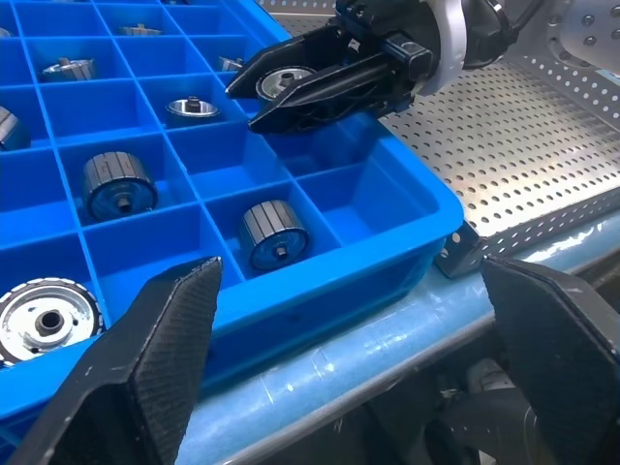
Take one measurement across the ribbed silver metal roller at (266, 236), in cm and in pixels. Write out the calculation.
Actual span ≈ 3.2 cm
Opposite edges: (244, 246), (300, 223)
Span in the image = √((300 - 244)² + (246 - 223)²) = 61 px
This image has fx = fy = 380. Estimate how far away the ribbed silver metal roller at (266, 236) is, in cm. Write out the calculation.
Distance from the camera = focal length · actual span / span in the image = 380 · 3.2 / 61 = 19.9 cm
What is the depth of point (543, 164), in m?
0.385
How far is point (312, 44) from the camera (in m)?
0.226
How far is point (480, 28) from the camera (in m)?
0.206
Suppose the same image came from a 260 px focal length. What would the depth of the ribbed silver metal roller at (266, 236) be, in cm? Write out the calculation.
Distance from the camera = focal length · actual span / span in the image = 260 · 3.2 / 61 = 13.6 cm
